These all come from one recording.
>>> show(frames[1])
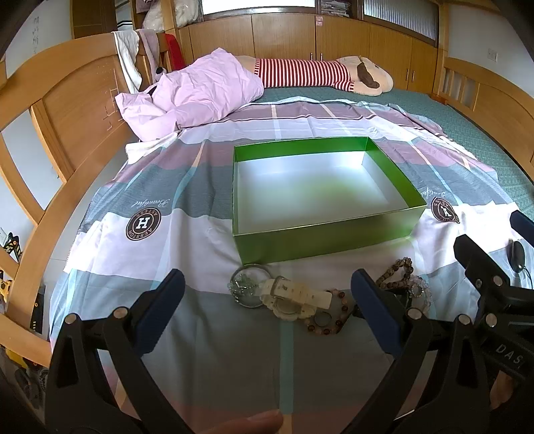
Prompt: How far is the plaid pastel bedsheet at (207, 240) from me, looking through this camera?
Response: Estimated at 30.1 cm.

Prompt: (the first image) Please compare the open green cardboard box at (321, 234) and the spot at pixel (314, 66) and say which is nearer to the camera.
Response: Pretty sure it's the open green cardboard box at (321, 234).

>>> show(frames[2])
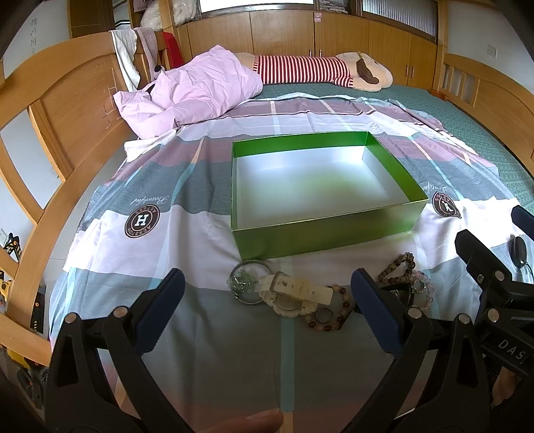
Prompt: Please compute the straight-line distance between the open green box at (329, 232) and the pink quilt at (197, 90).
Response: About 62.0 cm, straight-line.

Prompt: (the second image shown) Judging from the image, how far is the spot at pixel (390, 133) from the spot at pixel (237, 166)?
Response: Looks like 46.3 cm.

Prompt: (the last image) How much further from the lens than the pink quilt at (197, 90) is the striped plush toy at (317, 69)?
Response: Roughly 28.3 cm.

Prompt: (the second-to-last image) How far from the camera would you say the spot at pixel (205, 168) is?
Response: I'd estimate 43.0 cm.

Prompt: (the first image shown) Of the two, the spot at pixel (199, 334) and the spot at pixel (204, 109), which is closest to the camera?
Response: The spot at pixel (199, 334), it seems.

